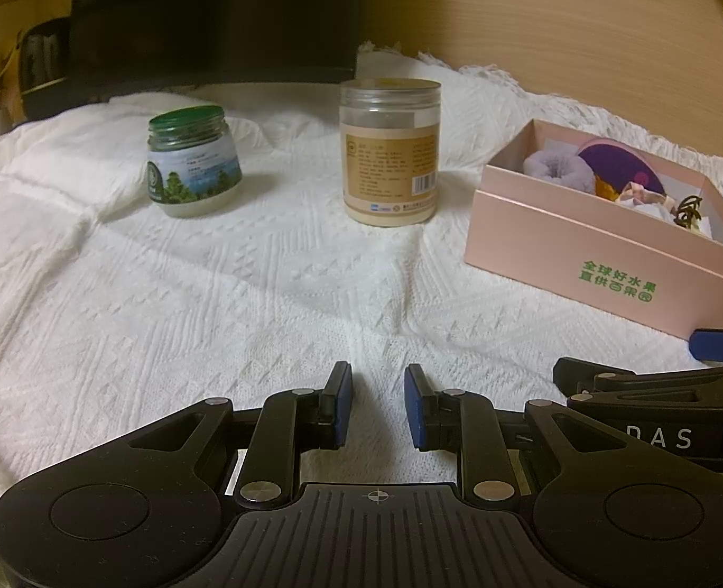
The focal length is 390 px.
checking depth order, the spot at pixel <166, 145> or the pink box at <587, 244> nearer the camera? pink box at <587, 244>
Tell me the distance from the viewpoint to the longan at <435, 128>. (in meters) longan not found
